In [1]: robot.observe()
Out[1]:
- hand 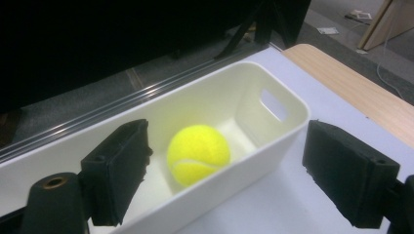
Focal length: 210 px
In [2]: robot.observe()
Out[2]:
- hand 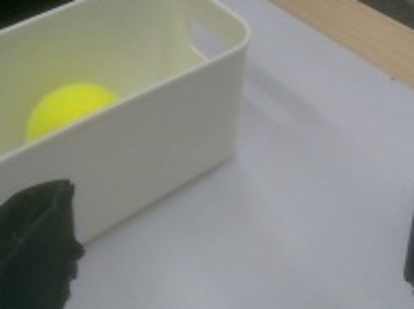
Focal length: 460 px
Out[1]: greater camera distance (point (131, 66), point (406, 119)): Point (131, 66)
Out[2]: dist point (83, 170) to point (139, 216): 0.069 metres
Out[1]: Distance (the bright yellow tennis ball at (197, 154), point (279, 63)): 0.248 metres
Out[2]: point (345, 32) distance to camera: 0.449 metres
